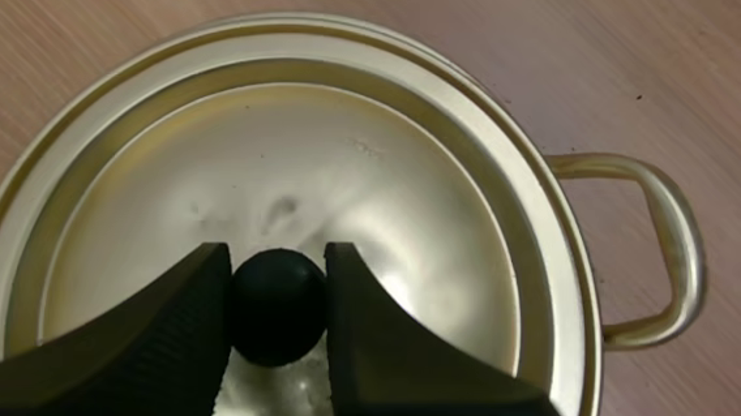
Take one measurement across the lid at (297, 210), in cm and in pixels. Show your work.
Actual span ~ 16.1 cm
Edges: (5, 182), (577, 237)
Span in pixels = sqrt((577 - 5)**2 + (237 - 182)**2) = 575 px
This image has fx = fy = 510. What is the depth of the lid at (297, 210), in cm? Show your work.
Depth = focal length * actual span / span in pixels = 510 * 16.1 / 575 = 14.3 cm
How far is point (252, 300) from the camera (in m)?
0.119
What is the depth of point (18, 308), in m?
0.139
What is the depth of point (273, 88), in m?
0.154
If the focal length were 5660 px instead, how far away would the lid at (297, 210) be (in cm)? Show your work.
Depth = focal length * actual span / span in pixels = 5660 * 16.1 / 575 = 158.5 cm
